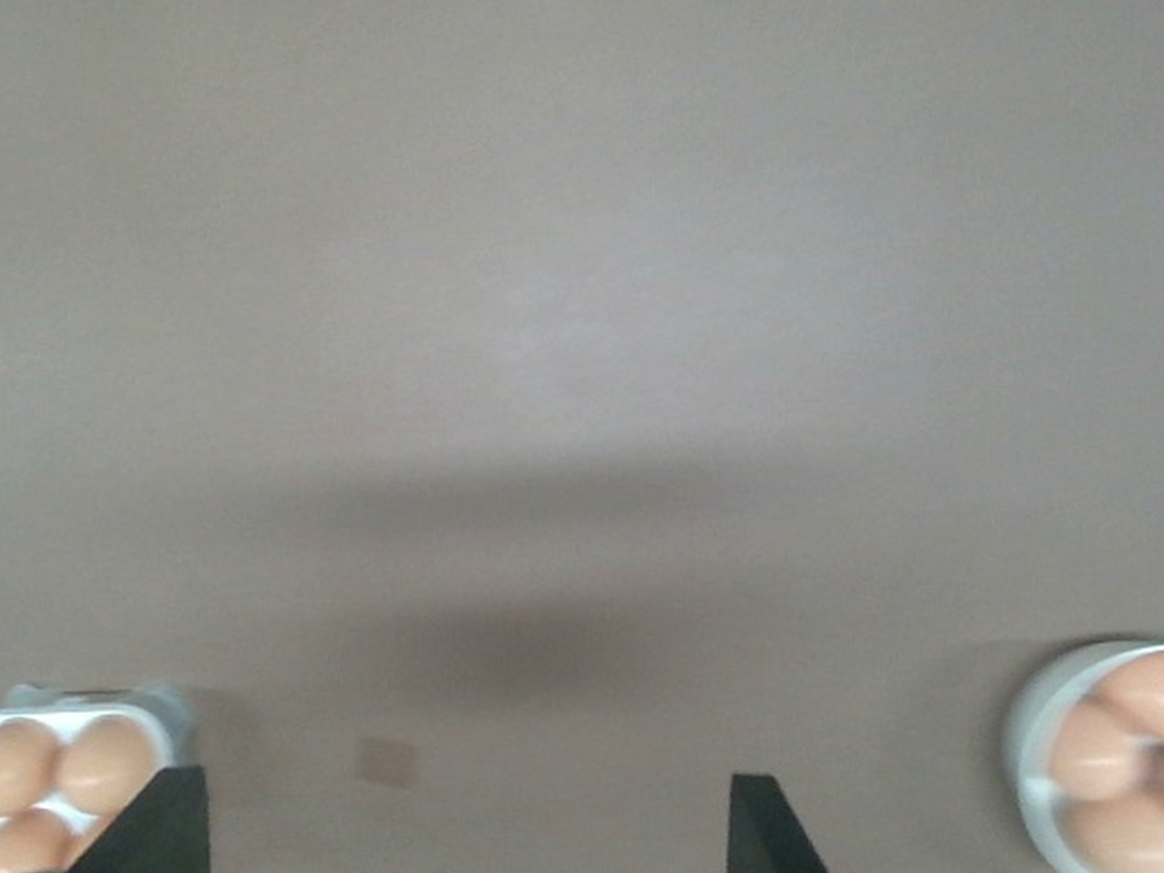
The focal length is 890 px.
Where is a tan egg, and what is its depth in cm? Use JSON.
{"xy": [3, 773], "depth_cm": 40.2}
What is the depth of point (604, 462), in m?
0.428
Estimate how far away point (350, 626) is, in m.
0.442
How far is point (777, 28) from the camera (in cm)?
40.6
